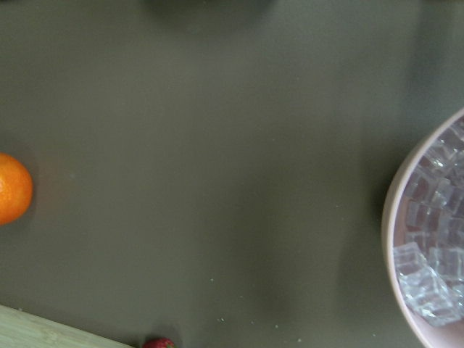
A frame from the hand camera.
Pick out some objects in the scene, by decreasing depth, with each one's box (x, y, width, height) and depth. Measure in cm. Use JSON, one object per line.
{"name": "wooden cutting board", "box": [0, 305, 133, 43], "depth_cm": 35.3}
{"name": "orange fruit", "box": [0, 152, 33, 73], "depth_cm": 31.4}
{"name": "clear ice cube", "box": [405, 201, 46, 31], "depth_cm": 27.2}
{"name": "clear ice cube", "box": [404, 167, 34, 35], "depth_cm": 26.7}
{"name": "clear ice cube", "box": [405, 231, 33, 25], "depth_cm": 26.3}
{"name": "clear ice cube", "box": [430, 178, 34, 35], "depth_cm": 26.0}
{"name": "clear ice cube", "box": [394, 242, 34, 34], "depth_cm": 25.0}
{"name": "pink bowl", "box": [382, 108, 82, 240], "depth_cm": 24.6}
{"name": "clear ice cube", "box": [428, 247, 36, 34], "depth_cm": 24.3}
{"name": "clear ice cube", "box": [419, 140, 36, 37], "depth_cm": 23.6}
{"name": "clear ice cube", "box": [399, 267, 61, 59], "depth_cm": 23.2}

